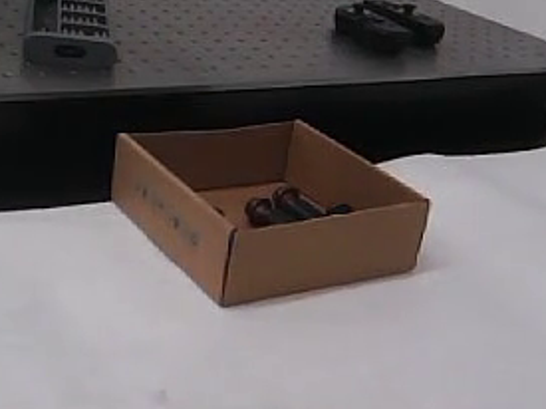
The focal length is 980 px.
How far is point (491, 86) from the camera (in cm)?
92.0
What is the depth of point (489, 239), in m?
0.701
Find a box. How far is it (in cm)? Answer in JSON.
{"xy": [316, 243], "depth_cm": 57.7}
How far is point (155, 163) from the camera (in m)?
0.607
